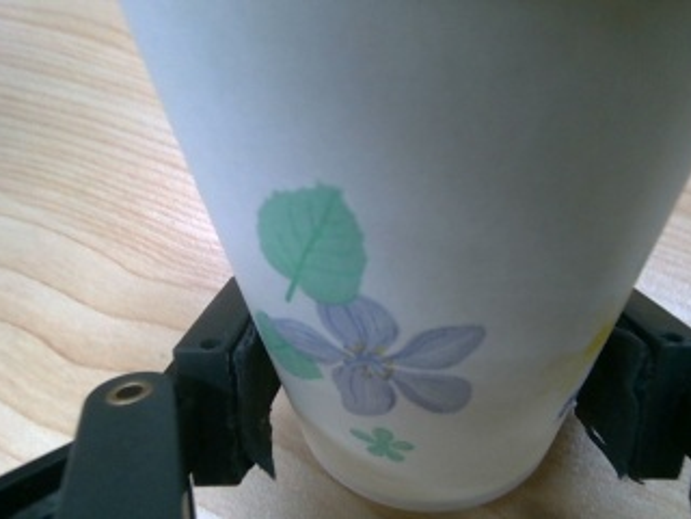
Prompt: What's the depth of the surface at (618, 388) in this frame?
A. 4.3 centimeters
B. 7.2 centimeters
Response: B

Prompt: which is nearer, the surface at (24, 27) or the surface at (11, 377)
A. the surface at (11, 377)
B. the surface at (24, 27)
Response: A

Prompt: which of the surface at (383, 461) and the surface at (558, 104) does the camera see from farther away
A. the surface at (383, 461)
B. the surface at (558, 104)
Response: A

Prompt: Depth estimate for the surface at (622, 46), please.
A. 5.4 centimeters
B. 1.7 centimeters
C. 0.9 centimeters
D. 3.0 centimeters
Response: D

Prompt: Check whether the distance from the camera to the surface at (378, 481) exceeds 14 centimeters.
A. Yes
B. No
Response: B

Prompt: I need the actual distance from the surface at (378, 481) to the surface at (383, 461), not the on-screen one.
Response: 0.7 centimeters

